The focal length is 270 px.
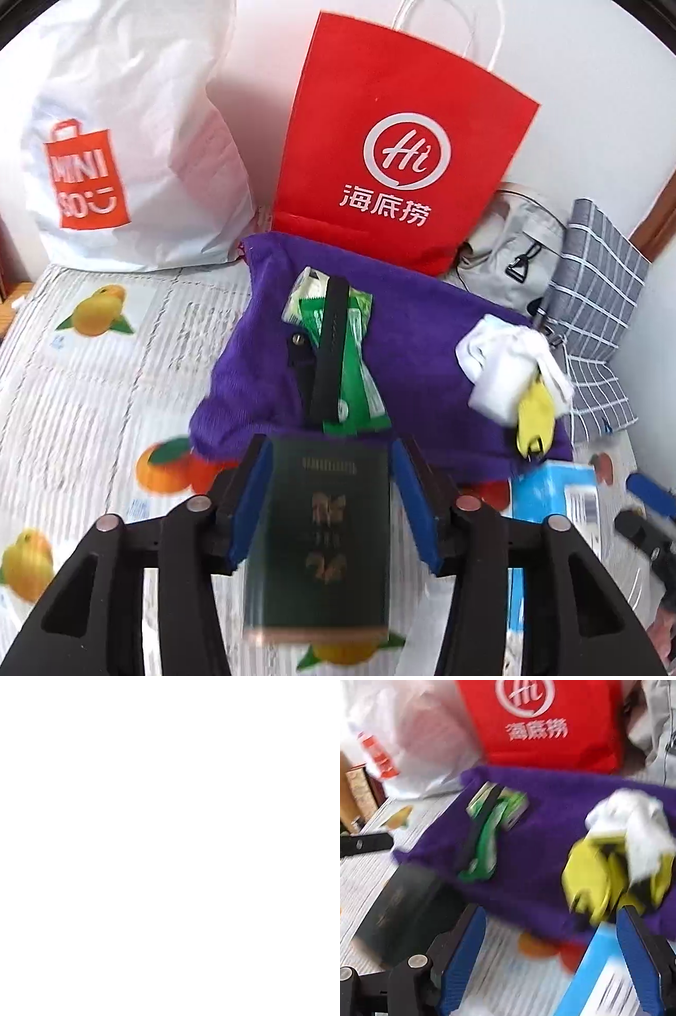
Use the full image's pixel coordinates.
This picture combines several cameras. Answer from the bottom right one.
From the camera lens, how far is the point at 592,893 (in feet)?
0.64

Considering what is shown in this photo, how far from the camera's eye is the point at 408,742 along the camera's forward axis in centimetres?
38.8

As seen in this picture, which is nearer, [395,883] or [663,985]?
[663,985]

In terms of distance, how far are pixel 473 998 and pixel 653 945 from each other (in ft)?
0.69

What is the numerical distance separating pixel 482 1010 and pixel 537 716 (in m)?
0.37

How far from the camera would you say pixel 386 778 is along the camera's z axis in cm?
46.6

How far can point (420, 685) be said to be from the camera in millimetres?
380

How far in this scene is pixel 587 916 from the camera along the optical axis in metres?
0.20

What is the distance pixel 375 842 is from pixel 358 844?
0.02 m

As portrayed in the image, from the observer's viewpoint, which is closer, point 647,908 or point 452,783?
point 647,908

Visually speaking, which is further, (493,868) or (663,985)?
(493,868)

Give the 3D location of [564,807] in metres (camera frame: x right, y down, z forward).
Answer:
(0.076, -0.055, 0.355)

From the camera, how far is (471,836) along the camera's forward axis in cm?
35.4

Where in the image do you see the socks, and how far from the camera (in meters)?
[636,824], 0.201 meters

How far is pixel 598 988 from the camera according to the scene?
15.3 cm

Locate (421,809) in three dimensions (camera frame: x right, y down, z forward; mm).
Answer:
(-166, -72, 486)

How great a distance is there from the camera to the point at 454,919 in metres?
0.29

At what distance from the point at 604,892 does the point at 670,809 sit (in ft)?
0.55
